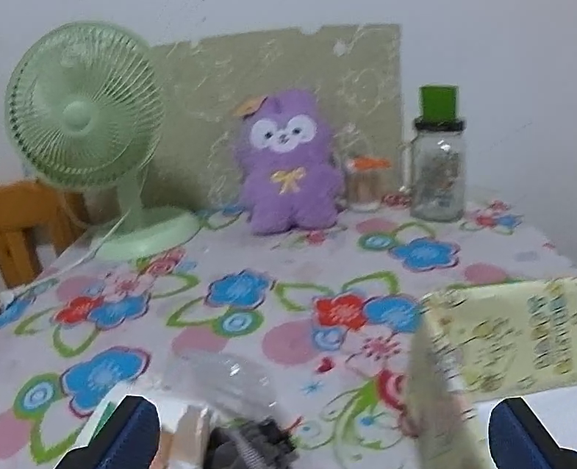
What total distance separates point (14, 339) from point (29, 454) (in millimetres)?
193

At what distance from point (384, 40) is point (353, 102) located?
0.114m

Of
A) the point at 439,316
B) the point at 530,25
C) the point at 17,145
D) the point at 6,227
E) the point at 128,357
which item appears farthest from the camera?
the point at 6,227

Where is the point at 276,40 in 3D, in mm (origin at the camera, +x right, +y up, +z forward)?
(-23, 305, 667)

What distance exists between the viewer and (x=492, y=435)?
0.100 metres

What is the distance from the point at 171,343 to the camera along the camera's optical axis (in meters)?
0.402

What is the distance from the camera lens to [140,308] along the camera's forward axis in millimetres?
472

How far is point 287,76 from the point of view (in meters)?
0.689

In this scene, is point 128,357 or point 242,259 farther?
point 242,259

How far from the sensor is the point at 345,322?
0.407m

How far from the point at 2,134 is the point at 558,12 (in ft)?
3.330

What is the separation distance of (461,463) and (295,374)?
7.98 inches

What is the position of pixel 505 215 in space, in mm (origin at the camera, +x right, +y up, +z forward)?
(315, 32, 610)

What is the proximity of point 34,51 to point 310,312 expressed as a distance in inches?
17.70

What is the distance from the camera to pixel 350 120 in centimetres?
71.0

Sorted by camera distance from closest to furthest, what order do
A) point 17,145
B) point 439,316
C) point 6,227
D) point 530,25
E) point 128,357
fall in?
point 439,316 → point 128,357 → point 17,145 → point 530,25 → point 6,227

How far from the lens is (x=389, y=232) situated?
0.592 m

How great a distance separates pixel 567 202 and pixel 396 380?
0.623 metres

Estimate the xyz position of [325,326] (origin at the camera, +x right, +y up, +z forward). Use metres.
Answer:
(0.033, -0.084, 0.405)

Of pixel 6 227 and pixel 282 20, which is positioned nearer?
pixel 282 20

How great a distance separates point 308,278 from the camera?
19.52 inches

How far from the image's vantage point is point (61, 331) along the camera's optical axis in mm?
440

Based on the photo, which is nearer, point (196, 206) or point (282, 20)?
point (282, 20)
